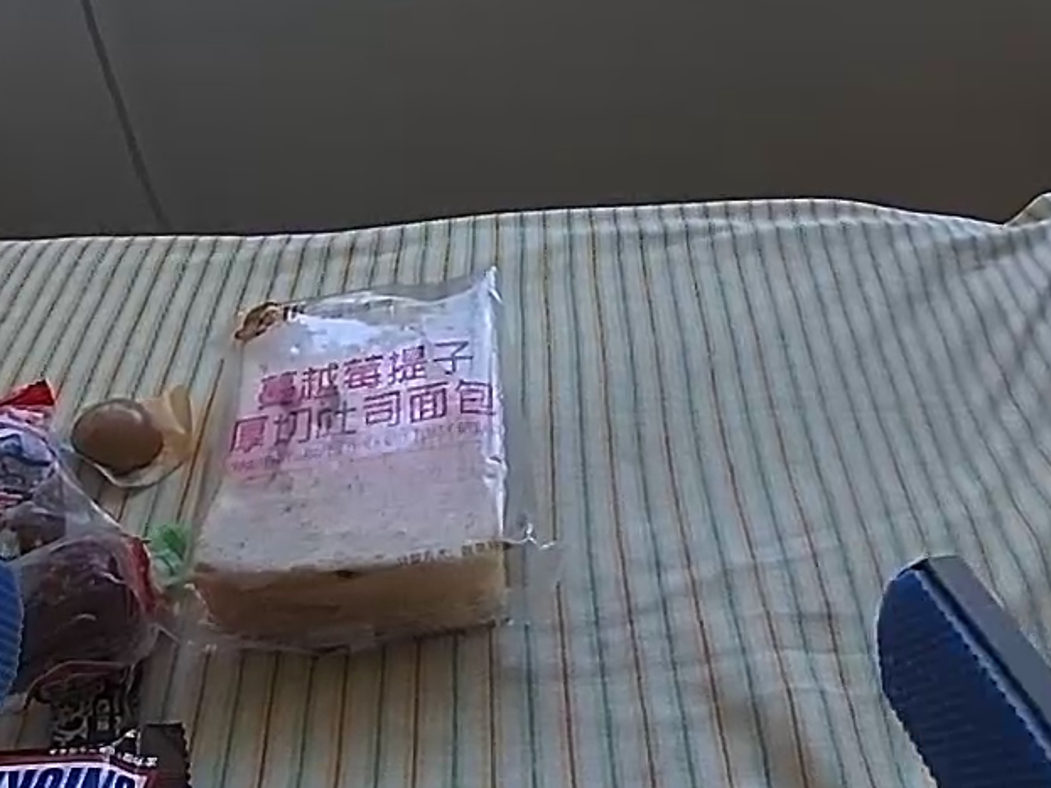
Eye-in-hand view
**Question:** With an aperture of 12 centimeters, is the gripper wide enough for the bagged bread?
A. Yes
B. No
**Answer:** A.

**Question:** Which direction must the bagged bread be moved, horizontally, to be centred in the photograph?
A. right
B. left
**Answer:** A.

